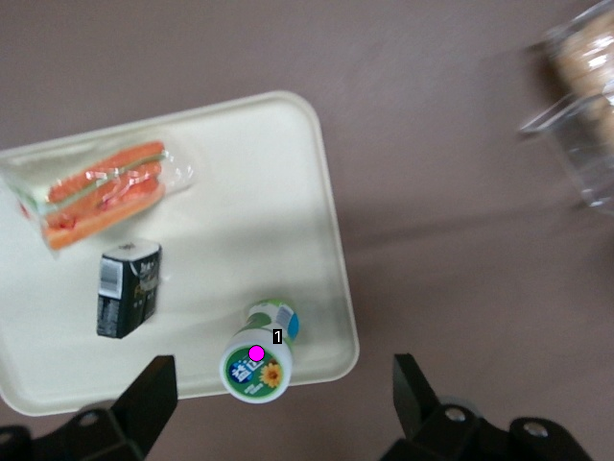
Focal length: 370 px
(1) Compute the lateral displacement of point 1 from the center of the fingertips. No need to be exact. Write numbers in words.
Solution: left: three centimetres
